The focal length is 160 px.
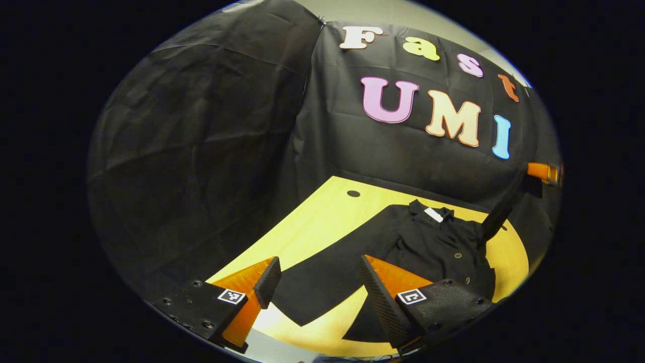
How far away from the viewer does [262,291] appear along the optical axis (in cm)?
7.7

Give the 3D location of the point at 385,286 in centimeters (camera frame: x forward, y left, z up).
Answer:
(7.6, -4.0, -7.5)

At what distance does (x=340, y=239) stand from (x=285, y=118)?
0.696 m

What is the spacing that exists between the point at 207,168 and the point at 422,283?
574 millimetres

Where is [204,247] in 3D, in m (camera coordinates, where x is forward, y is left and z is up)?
(0.425, 0.434, -0.269)

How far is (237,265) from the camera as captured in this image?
226 millimetres

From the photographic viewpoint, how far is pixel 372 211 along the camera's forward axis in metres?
0.468

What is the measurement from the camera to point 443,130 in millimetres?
600

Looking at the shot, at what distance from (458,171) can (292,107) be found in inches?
38.57

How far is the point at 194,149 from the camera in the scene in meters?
0.358

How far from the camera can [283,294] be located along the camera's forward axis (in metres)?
0.191

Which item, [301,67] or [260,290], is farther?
[301,67]

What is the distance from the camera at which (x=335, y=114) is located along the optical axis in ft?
2.785

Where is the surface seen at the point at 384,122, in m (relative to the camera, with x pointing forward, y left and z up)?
(0.742, -0.329, 0.361)

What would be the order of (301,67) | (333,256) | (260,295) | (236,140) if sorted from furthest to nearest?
1. (301,67)
2. (236,140)
3. (333,256)
4. (260,295)

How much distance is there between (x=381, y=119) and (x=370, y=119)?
6.2cm

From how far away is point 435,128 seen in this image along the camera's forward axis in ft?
2.027

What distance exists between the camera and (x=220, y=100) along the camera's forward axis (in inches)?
15.02

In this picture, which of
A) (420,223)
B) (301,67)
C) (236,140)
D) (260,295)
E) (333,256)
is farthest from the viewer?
(301,67)

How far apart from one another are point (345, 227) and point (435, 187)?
64.9 cm

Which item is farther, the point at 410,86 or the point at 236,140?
the point at 410,86

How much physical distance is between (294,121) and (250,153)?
36.2cm

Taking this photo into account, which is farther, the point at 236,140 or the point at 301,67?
the point at 301,67
